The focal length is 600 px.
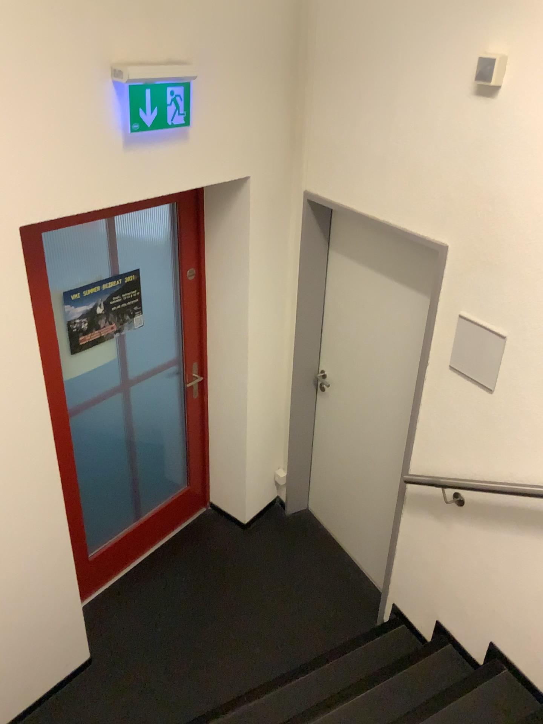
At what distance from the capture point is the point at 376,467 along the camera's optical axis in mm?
3137

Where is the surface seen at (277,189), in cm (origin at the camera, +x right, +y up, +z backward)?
(3, 80, -292)

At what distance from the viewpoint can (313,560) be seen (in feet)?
11.4

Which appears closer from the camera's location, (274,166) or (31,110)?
(31,110)

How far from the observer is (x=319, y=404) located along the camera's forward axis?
11.5 ft

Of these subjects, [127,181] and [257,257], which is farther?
[257,257]

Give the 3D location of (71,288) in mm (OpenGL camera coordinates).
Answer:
(-851, 280, -2568)

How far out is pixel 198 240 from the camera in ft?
10.0

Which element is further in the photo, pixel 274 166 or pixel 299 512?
pixel 299 512

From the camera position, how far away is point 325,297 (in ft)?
10.5

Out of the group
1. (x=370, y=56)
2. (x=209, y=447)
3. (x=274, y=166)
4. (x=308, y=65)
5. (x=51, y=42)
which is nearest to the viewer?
(x=51, y=42)

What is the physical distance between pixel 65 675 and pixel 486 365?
232 cm

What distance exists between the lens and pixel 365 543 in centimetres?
334

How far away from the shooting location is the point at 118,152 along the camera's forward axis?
212 cm

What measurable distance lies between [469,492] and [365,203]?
48.9 inches

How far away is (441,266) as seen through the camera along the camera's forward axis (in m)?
2.23

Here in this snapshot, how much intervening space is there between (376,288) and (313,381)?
2.72ft

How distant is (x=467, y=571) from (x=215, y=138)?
204cm

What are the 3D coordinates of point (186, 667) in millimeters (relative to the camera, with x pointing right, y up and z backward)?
(-397, -1484, -2855)

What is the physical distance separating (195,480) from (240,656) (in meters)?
1.12

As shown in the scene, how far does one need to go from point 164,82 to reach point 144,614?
2.53 meters

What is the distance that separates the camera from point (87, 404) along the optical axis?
2.84 meters

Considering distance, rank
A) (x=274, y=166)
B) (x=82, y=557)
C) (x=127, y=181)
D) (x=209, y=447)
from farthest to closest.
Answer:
(x=209, y=447) > (x=82, y=557) > (x=274, y=166) > (x=127, y=181)
